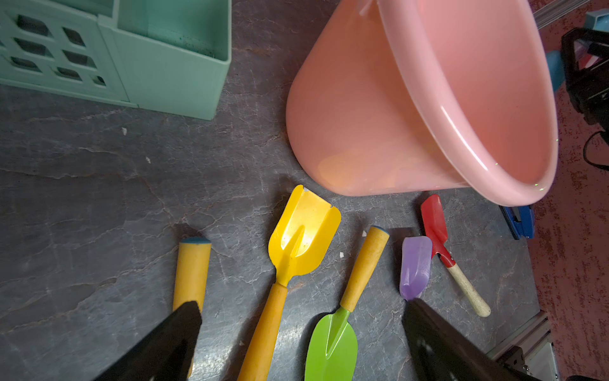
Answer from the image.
1. After exchanging the positions of the red shovel @ (x=432, y=212) and the green trowel, would the camera see the green trowel as the more distant of the two?
yes
2. Which edge of the image, right or left, is the yellow handle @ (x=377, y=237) closer to than the gripper is?
right
3. If a tool must reach the yellow shovel @ (x=307, y=226) from the side facing the red shovel @ (x=432, y=212), is that right or left, from the camera's view?
right
4. A laser rangefinder at the camera fires one pulse that strikes both the red shovel @ (x=432, y=212) and the green trowel. Does the reflection off the red shovel @ (x=432, y=212) come back later?
yes
5. Tallying items from right to left across the image, does the red shovel @ (x=432, y=212) get tallied before the green trowel?
yes
